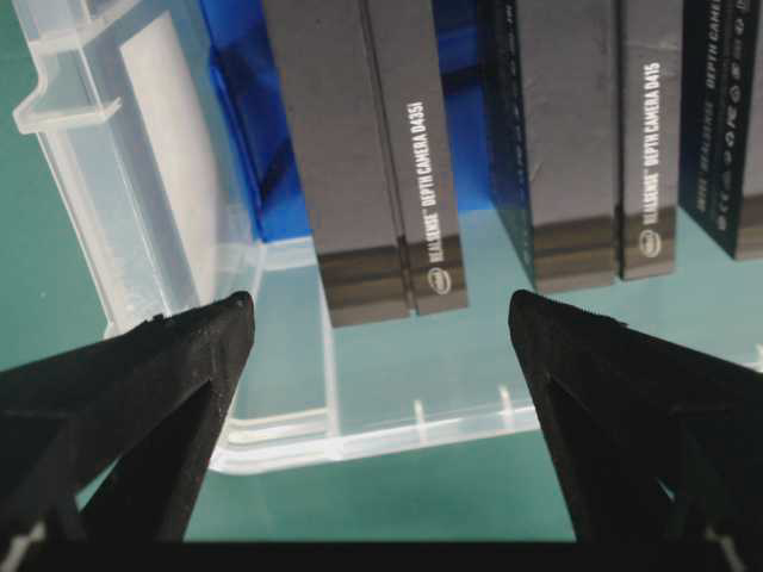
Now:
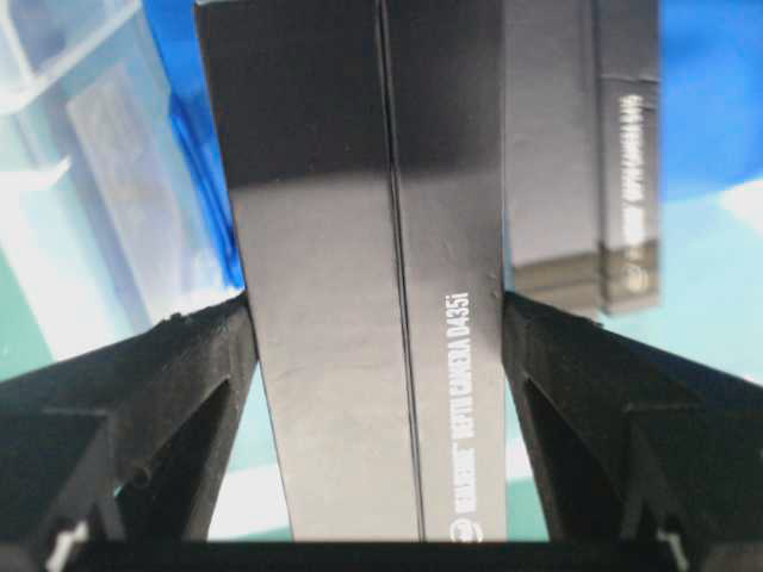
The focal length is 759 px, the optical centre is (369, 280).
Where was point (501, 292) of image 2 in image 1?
moved
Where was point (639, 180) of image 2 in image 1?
[656, 145]
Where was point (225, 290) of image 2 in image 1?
[253, 243]
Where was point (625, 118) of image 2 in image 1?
[646, 85]
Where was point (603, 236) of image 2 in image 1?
[622, 200]
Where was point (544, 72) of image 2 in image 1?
[571, 37]
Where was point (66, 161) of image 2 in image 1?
[117, 101]
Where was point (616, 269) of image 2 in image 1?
[633, 234]
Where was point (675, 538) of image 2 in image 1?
on the gripper
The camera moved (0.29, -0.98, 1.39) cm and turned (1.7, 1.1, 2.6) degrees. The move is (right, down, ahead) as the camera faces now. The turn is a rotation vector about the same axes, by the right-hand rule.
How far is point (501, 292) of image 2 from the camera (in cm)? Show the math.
In image 1: it moved, so can't triangulate
Depth by eye ≈ 15.4 cm
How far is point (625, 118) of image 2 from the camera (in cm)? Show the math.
In image 1: (646, 85)
Lens distortion: small
With the camera's turn undone = (646, 85) rotated by (-1.7, -1.1, -2.6) degrees = (619, 98)
Parallax in y = 98 − 118 = -20 px
Pixels from centre = 98 − 280 = -182 px
Depth = (focal length × move down − pixels from centre × move ahead) / parallax = (759 × (-0.98) − (-182) × 1.39) / (-20) = (-743.82 − (-252.98)) / (-20) = -490.84 / (-20) = 24.5 cm
